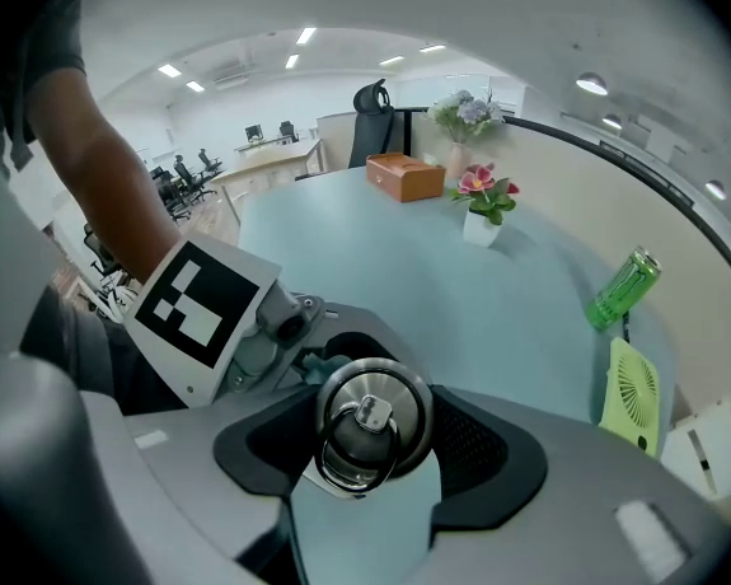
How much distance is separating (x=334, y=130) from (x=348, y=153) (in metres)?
0.385

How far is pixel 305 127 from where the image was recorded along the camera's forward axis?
5.457 m

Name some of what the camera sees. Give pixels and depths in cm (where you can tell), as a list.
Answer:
- green can (623,288)
- steel lid (368,415): 7.3 cm

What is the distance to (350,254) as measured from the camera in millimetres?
352

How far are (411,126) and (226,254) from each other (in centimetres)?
107.2

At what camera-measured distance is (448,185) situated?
585 millimetres

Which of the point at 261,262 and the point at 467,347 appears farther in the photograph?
the point at 467,347

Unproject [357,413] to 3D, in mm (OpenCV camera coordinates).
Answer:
(-4, 51, 73)

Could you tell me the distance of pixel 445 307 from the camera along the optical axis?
0.847 feet

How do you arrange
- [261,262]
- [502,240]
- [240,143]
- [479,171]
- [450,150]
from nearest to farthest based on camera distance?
[261,262]
[479,171]
[502,240]
[450,150]
[240,143]

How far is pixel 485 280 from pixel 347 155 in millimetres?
1727

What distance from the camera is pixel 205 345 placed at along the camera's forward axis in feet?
0.271

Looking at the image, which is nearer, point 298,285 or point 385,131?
point 298,285

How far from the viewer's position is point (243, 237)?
44.1 cm

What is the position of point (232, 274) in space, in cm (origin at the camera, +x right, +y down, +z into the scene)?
(-7.5, -1.0, 9.6)

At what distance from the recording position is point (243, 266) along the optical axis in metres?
0.100

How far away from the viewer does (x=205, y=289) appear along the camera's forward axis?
0.289 feet

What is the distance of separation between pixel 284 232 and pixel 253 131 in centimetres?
632.0
